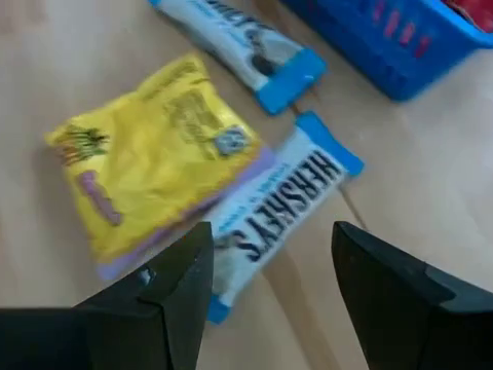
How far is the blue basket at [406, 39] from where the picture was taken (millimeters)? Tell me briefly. The blue basket at [406, 39] sits 120 mm from the camera.
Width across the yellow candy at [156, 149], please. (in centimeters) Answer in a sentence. The true width of the yellow candy at [156, 149] is 6.7 cm.
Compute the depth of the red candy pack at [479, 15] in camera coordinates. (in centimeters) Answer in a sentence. The red candy pack at [479, 15] has a depth from the camera of 15.8 cm.
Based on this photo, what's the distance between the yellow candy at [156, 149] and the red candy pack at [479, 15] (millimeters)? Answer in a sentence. The Euclidean distance from the yellow candy at [156, 149] to the red candy pack at [479, 15] measures 162 mm.
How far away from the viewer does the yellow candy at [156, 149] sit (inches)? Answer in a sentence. Relative to the camera, the yellow candy at [156, 149] sits at a depth of 4.9 in.
